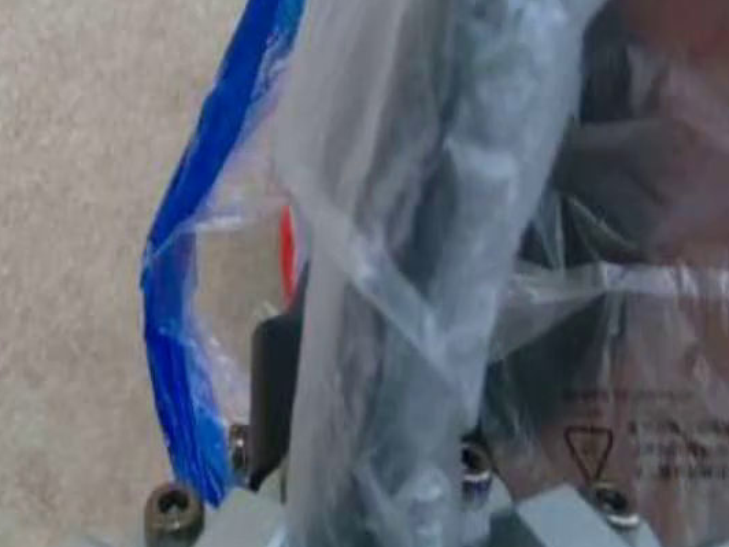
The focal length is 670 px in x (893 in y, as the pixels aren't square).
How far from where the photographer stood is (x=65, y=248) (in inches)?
13.55

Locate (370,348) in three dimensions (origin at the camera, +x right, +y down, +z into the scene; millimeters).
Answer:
(0, 6, 74)

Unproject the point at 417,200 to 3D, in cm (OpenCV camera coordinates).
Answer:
(0.5, -0.6, 7.1)

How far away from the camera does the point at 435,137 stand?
70mm

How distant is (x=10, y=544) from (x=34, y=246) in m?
0.124

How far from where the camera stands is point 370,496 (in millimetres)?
77

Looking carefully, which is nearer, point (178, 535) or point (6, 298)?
point (178, 535)

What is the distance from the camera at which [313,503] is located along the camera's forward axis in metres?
0.081

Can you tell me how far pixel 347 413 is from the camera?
0.251 ft

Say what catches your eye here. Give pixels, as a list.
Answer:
- crinkly clear plastic bag [389,262]

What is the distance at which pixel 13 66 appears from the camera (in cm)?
33.2

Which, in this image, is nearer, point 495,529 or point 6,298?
point 495,529

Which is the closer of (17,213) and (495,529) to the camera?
(495,529)

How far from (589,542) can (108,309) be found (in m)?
0.316

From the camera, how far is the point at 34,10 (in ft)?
1.095

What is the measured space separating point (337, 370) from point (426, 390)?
1.0cm

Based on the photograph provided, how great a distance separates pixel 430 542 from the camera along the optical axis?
0.080 m

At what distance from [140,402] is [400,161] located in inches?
12.73
